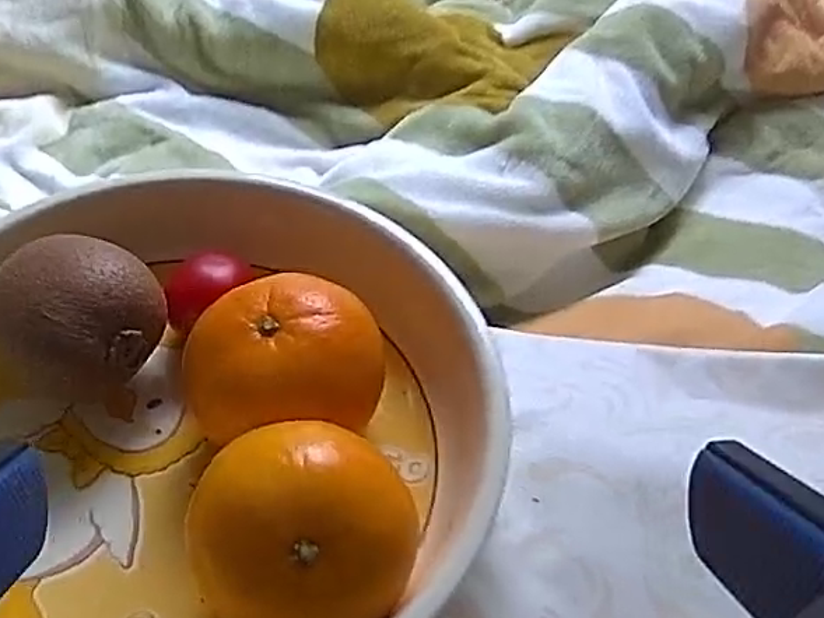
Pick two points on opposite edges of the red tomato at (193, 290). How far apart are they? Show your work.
Physical size ≈ 2.7 cm
Opposite edges: (168, 311), (234, 256)
Size in pixels = sqrt((234 - 168)^2 + (311 - 256)^2) = 86 px
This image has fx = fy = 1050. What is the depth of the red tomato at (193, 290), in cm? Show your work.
Distance = focal length * physical size / size in pixels = 1050 * 2.7 / 86 = 33.0 cm
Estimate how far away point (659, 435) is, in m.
0.315
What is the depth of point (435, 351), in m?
0.313
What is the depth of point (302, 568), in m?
0.232
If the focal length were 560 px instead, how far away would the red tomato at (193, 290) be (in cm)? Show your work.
Distance = focal length * physical size / size in pixels = 560 * 2.7 / 86 = 17.6 cm
